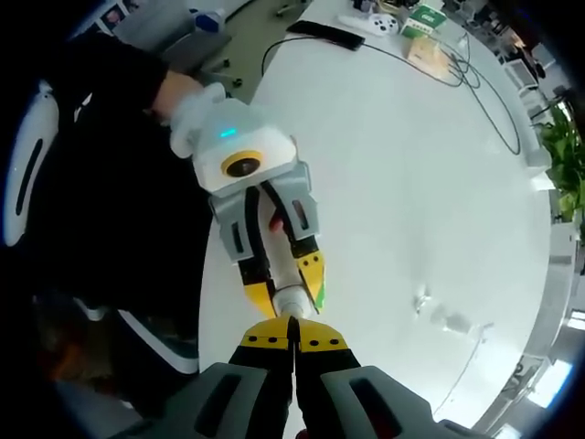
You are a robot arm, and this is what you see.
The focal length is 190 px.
Tell me the distance from the viewpoint to the spot at (394,331). Use m. Leave out the unit. 0.237
Is the spot at (337,340) farther from the camera than the spot at (281,159)? no
Between the spot at (181,135) and the spot at (292,98), which is further from where the shot was taken? spot at (292,98)
Compare the depth of the spot at (377,251) and the spot at (227,187); which is closer to the camera? spot at (227,187)
Give the 3D distance separating the spot at (181,135) and the spot at (227,187). Use m. Leave out the unit. 0.055
